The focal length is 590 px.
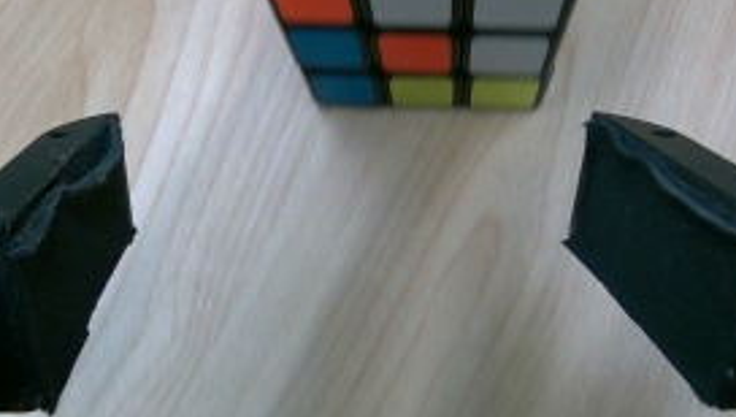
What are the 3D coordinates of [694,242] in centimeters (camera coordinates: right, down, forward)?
(4.2, 0.4, 8.1)

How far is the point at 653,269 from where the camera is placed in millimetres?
89

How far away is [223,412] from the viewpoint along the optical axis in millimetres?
136

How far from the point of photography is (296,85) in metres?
0.156

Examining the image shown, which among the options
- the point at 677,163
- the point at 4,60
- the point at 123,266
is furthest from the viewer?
the point at 4,60

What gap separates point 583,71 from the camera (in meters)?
0.147

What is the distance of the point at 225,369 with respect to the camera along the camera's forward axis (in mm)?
139

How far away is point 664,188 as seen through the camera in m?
0.084

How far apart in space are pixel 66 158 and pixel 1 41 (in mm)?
126

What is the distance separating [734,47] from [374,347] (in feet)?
0.360

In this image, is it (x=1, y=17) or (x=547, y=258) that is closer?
(x=547, y=258)

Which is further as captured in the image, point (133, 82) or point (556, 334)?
point (133, 82)

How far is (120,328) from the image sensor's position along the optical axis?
14.5 centimetres

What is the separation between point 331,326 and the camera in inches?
5.45

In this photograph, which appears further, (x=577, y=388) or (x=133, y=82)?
(x=133, y=82)

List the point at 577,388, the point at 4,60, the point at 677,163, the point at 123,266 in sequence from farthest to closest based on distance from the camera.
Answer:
the point at 4,60 → the point at 123,266 → the point at 577,388 → the point at 677,163

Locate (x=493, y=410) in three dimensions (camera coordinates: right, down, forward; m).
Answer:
(0.026, 0.042, 0.129)

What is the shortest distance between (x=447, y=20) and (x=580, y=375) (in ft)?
0.254

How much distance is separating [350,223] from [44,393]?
83 mm

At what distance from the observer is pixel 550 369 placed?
0.427ft

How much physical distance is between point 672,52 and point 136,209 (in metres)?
0.140

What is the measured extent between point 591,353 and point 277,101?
3.76 inches

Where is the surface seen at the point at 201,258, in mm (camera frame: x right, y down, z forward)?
(-42, 13, 147)
